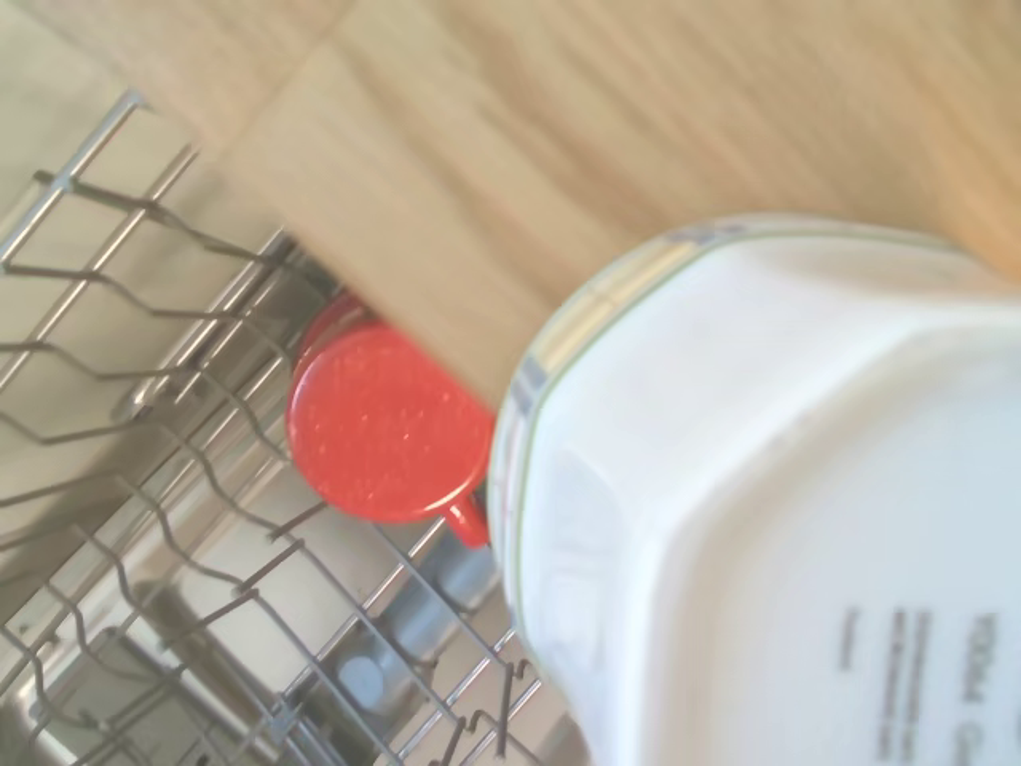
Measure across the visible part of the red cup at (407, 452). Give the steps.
Real span ≈ 8.8 cm
Endpoints: (297, 365), (479, 508)
Span in the image = √((479 - 297)² + (508 - 365)²) = 231 px
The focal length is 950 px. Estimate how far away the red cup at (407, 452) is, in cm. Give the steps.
Depth = focal length × real span / span in the image = 950 × 8.8 / 231 = 36.2 cm
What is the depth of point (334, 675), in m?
0.440
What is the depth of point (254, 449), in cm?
44.5
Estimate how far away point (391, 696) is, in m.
0.435
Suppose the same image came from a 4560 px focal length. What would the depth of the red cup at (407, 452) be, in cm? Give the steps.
Depth = focal length × real span / span in the image = 4560 × 8.8 / 231 = 173.7 cm
